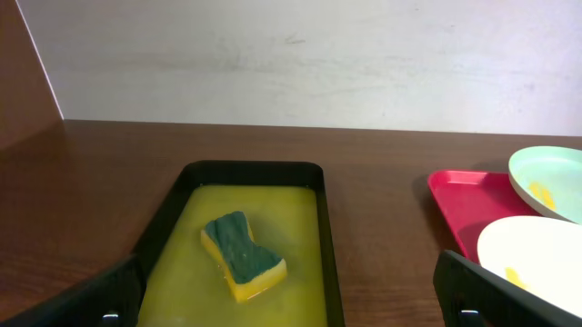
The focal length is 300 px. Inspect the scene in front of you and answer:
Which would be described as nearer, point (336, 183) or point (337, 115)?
point (336, 183)

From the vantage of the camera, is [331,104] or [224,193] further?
[331,104]

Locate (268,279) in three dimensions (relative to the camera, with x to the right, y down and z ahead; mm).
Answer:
(-21, 106, 272)

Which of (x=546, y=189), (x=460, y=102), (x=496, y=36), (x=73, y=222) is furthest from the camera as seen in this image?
(x=460, y=102)

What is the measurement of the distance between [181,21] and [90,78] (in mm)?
235

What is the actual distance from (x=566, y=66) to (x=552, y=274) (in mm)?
442

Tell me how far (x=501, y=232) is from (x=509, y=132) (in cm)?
37.2

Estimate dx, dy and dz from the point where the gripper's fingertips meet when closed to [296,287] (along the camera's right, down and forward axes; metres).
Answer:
(0.005, 0.084, 0.185)

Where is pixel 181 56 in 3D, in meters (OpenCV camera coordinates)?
(-0.212, -0.207, 0.564)

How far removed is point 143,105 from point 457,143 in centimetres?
63.7

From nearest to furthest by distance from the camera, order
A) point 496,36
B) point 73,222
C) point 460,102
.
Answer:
point 73,222 < point 496,36 < point 460,102

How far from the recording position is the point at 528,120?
0.584 m

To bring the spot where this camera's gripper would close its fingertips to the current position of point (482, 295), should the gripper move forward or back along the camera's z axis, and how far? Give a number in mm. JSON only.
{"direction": "back", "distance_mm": 23}

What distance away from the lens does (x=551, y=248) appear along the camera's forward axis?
1.056 ft

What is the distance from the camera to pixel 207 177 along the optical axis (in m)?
0.420

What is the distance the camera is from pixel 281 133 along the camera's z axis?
0.586 metres

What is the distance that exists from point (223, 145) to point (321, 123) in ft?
0.679

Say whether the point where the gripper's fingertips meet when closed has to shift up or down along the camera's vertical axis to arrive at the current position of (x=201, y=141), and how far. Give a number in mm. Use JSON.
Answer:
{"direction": "up", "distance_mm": 77}

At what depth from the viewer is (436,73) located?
0.550 meters

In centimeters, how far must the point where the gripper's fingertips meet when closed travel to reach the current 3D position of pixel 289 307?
19.2

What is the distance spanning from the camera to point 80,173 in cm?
45.3

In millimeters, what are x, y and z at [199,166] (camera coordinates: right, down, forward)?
(-129, 3, 411)

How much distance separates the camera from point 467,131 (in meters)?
0.603

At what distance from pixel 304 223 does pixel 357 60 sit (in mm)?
344

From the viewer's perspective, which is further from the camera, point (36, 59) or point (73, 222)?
point (36, 59)

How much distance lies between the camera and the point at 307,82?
1.879 feet

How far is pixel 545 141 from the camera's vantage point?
0.575 metres
